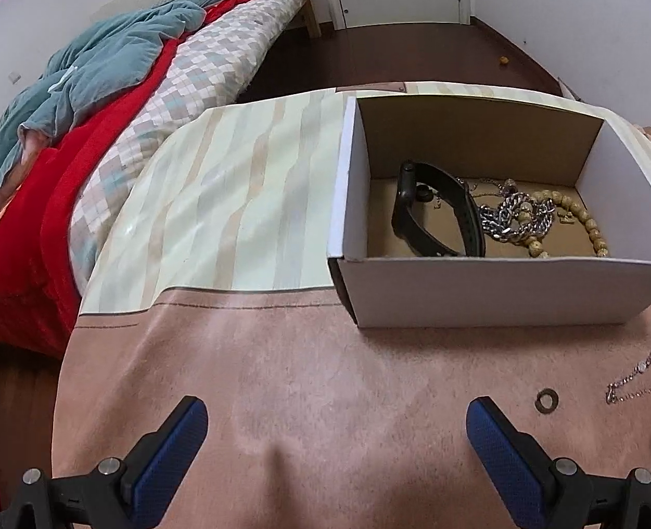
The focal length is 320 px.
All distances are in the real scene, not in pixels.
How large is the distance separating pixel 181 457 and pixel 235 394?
0.277 ft

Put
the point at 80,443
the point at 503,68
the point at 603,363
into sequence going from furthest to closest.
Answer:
the point at 503,68 → the point at 80,443 → the point at 603,363

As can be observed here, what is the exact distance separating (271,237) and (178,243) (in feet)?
0.26

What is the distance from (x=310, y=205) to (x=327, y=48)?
1.82 meters

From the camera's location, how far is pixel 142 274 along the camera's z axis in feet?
0.74

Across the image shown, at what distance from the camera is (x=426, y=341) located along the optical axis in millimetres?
159

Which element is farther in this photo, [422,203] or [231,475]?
[422,203]

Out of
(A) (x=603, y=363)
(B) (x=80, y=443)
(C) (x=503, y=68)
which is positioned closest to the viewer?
(A) (x=603, y=363)

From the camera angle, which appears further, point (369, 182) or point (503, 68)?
point (503, 68)

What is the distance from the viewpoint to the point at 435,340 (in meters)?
0.16

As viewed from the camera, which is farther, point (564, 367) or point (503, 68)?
point (503, 68)

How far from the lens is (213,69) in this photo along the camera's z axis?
469 millimetres

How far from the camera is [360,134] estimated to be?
0.575 ft

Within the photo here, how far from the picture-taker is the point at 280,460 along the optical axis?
0.459ft

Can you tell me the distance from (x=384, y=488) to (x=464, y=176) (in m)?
0.21

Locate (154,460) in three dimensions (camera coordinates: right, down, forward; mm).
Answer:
(-47, 51, 65)

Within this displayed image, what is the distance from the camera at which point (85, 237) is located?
266 millimetres

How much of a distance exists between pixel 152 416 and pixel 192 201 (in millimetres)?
176

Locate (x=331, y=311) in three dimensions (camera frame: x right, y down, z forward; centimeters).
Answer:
(0.3, 2.7, 18.0)

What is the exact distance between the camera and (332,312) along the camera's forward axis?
0.588 ft

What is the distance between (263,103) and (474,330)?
0.33 meters

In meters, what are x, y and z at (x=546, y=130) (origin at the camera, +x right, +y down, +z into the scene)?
(0.144, -0.095, 0.161)

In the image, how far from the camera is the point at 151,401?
0.17 meters
